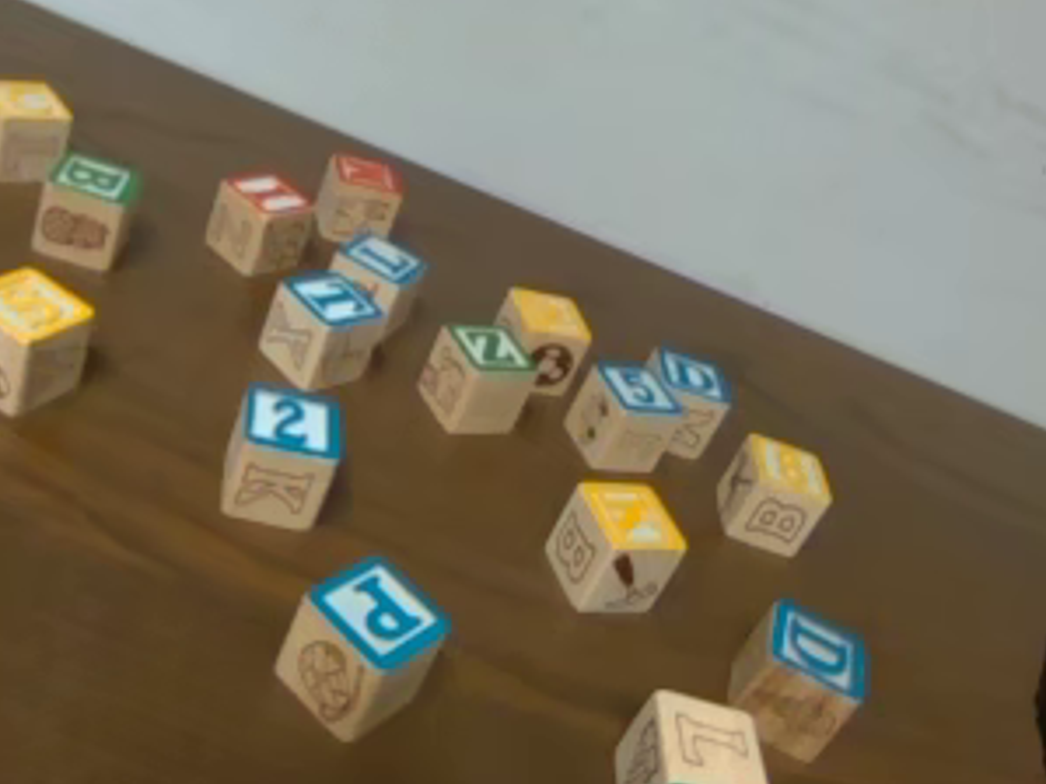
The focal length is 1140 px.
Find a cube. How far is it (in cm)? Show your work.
Pixel: (369, 631)
Edge pixels: (303, 702), (417, 588)
Size in the image = √((417 - 303)² + (702 - 588)²) = 161 px
True size ≈ 4.2 cm
Distance from the camera = focal length × true size / size in the image = 1140 × 4.2 / 161 = 29.7 cm
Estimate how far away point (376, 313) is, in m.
0.421
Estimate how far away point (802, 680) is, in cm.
33.9
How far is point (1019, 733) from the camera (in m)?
0.407
